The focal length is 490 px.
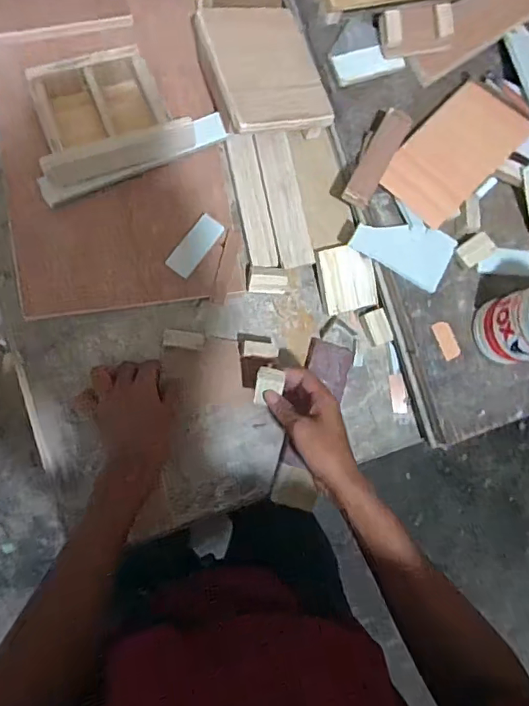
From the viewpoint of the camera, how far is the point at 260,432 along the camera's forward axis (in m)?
0.590

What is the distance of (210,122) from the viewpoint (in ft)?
1.926

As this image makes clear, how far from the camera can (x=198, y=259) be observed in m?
0.583

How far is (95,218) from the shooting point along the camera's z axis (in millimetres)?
564

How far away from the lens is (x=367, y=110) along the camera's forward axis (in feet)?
1.941

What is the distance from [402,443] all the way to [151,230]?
0.405 metres

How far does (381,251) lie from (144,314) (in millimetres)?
291

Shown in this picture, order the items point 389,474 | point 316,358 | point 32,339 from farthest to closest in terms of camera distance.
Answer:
1. point 389,474
2. point 316,358
3. point 32,339

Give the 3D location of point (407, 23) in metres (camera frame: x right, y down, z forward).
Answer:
(0.169, -0.389, 0.578)

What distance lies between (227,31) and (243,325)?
335 mm

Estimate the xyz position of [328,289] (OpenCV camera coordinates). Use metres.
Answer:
(0.079, -0.078, 0.597)

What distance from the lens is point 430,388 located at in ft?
1.903

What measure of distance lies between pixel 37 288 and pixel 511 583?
5.132ft

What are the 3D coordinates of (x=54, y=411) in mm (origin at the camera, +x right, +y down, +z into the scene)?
(-237, 66, 552)

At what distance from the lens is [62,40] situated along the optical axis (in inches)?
21.82

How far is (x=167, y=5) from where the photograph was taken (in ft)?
1.901

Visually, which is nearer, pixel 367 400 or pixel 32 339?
pixel 32 339

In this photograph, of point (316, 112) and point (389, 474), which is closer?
point (316, 112)

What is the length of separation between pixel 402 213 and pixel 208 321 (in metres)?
0.265

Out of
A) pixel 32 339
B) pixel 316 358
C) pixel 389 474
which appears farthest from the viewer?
pixel 389 474

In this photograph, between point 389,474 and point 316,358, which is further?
point 389,474

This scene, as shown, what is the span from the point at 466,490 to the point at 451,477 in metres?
0.064

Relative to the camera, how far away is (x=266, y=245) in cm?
59.7
